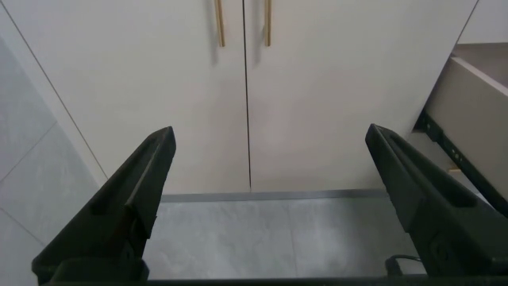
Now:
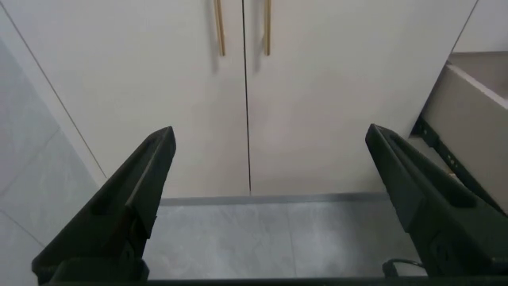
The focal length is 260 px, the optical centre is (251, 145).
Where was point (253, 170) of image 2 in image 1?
[253, 166]
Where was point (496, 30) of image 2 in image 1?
[503, 21]
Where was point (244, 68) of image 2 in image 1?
[244, 61]
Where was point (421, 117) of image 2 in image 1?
[424, 112]
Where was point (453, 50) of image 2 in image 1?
[457, 43]
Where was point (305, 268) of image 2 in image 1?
[306, 265]
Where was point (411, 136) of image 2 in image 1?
[414, 131]
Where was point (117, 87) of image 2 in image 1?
[114, 81]
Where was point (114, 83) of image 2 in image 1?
[112, 76]
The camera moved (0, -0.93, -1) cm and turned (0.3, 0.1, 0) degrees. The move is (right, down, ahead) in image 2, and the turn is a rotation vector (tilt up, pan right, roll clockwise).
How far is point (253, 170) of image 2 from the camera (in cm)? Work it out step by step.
In image 1: (253, 166)
Lens distortion: small
Corrected for the turn = (253, 166) rotated by (-0.3, -0.1, 0) degrees = (253, 167)
Shift in y = 167 - 170 = -3 px, too small to triangulate
Estimated depth ≈ 72.2 cm
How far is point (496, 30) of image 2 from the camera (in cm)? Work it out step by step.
In image 1: (503, 21)
Lens distortion: small
Corrected for the turn = (503, 21) rotated by (-0.3, -0.1, 0) degrees = (501, 23)
Shift in y = 23 - 30 = -7 px, too small to triangulate
Estimated depth ≈ 47.3 cm
